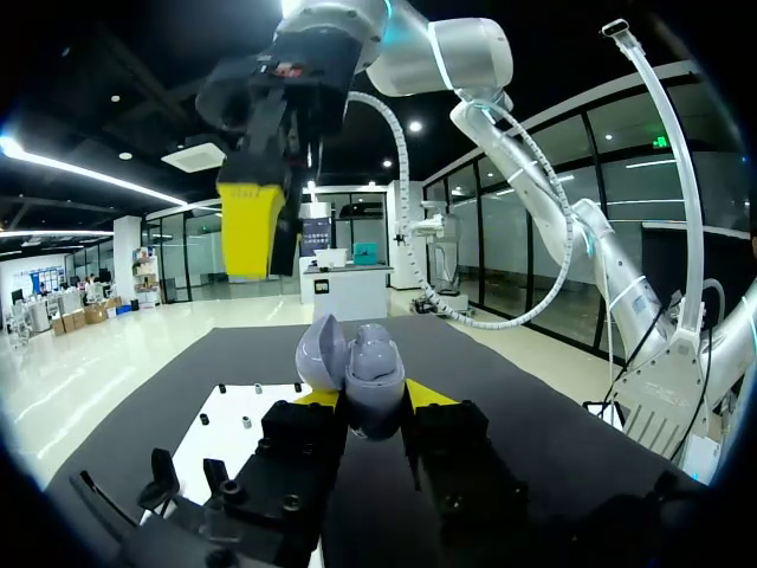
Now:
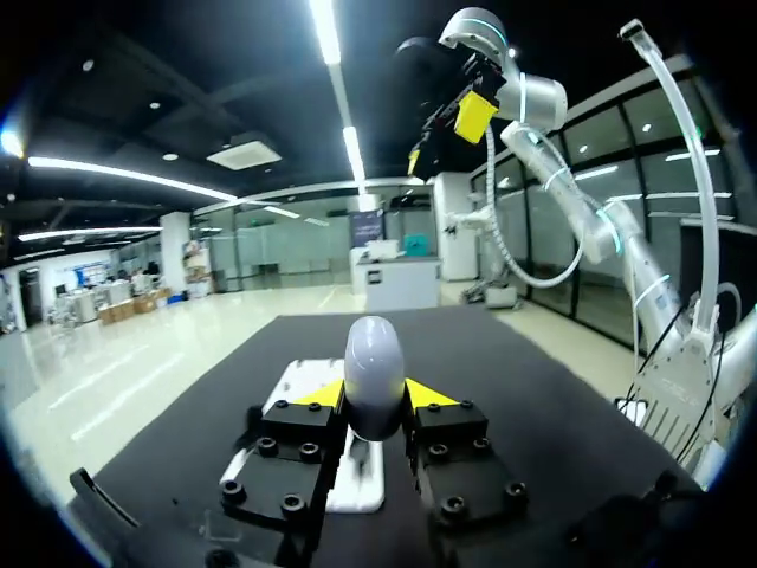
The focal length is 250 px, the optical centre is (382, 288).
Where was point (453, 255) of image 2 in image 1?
[403, 263]
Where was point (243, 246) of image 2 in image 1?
[192, 254]
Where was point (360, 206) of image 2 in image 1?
[311, 213]
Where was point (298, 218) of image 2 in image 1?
hidden
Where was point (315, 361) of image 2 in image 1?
[243, 385]
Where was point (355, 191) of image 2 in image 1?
[307, 197]
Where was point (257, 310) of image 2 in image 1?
[206, 321]
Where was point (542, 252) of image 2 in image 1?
[494, 260]
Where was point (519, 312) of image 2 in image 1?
[472, 320]
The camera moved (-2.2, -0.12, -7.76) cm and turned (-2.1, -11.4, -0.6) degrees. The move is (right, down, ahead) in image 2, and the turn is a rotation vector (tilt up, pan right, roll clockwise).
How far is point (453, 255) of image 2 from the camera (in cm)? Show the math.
Same point in image 1: (403, 263)
Lens distortion: small
With the camera's turn undone = (403, 263) rotated by (2.1, 11.4, 0.6) degrees = (455, 253)
Parallax in x = 455 - 453 = 2 px, too small to triangulate
Depth ~ 452.4 cm
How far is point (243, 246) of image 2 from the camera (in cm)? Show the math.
Same point in image 1: (192, 254)
Lens distortion: too large to triangulate
Depth ~ 531.5 cm
